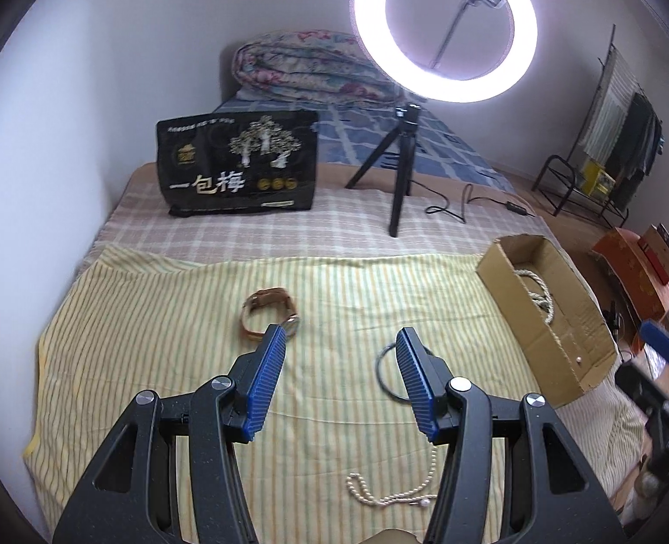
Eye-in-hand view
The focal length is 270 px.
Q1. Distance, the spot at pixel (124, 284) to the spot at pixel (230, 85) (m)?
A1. About 1.008 m

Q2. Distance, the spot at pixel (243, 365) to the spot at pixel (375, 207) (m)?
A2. About 0.396 m

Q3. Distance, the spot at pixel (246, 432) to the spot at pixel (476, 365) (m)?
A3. About 0.286 m

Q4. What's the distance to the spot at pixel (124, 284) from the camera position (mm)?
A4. About 258 mm

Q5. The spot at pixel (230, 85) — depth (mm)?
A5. About 858 mm

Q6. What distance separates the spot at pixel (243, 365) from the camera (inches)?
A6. About 3.4 in

